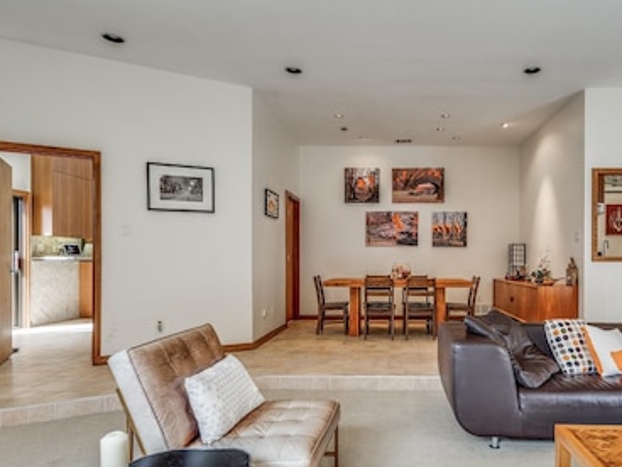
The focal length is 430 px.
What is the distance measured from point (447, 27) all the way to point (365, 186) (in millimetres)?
3976

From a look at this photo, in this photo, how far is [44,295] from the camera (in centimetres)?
732

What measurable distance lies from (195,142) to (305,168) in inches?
111

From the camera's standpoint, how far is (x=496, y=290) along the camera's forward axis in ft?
21.5

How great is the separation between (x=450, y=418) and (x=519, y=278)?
11.8 ft

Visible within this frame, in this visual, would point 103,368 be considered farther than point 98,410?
Yes

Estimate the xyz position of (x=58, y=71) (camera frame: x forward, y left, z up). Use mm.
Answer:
(4594, 2217, 1452)

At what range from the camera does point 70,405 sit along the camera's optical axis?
138 inches

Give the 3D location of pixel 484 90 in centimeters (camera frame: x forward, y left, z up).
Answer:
(462, -196, 158)

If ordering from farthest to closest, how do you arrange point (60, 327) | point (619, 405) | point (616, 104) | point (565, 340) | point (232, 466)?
point (60, 327)
point (616, 104)
point (565, 340)
point (619, 405)
point (232, 466)

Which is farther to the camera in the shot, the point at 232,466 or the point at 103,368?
the point at 103,368

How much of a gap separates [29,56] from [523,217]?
641 centimetres

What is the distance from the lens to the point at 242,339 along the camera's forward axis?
494cm

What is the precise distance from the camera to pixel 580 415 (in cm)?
227

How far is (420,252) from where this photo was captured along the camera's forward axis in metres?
7.12

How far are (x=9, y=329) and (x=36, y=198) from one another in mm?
2858

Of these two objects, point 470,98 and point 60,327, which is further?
point 60,327

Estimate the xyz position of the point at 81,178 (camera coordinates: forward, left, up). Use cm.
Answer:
(733, 329, 78)

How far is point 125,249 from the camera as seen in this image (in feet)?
15.5

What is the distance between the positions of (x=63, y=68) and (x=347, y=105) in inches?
111

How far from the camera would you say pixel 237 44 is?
407 cm

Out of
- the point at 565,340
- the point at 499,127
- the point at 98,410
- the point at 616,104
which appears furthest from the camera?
the point at 499,127

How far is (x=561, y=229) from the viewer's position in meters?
4.94
